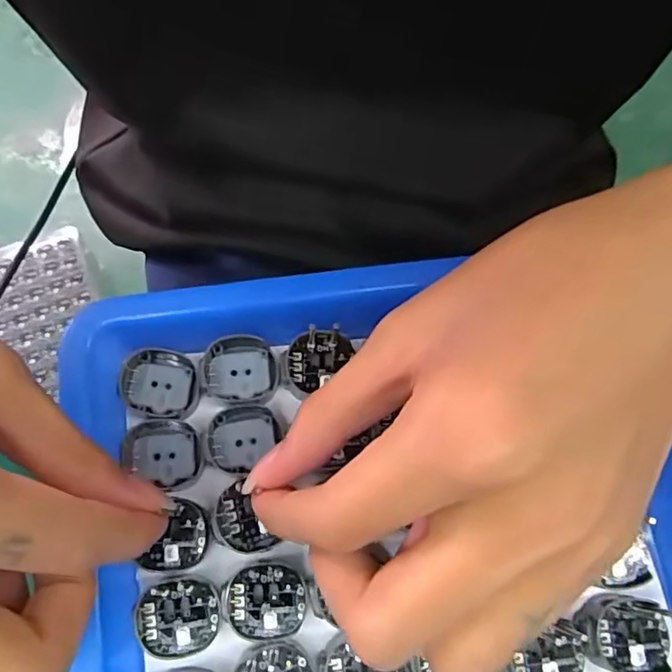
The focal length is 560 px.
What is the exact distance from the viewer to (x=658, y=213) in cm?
15.2

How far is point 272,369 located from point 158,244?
0.18 meters

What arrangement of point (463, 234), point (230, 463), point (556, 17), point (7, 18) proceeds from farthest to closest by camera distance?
point (7, 18), point (463, 234), point (556, 17), point (230, 463)

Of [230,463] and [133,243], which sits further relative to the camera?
[133,243]

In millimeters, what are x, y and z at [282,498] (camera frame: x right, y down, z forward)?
(-16, 47, 154)

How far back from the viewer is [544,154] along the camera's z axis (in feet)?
1.09

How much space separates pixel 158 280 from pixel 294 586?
227 mm

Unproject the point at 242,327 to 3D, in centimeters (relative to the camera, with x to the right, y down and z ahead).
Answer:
(-3.8, -0.2, 21.5)

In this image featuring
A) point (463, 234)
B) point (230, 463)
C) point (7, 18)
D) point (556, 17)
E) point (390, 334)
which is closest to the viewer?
point (390, 334)

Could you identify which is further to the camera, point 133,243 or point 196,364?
point 133,243

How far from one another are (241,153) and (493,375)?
23.6 cm

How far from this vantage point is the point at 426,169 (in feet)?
1.07

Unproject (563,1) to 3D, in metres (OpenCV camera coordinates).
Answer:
(0.100, -0.149, 0.285)

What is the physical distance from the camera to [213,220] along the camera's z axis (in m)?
0.33

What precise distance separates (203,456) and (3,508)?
0.09 metres

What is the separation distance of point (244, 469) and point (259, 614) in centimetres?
5.0

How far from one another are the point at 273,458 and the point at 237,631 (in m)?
0.06

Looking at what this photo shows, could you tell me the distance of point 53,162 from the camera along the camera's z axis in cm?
104.4

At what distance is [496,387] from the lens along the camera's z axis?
11.4cm

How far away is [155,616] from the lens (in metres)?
0.17

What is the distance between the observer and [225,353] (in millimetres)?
211

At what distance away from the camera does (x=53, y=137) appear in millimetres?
1060
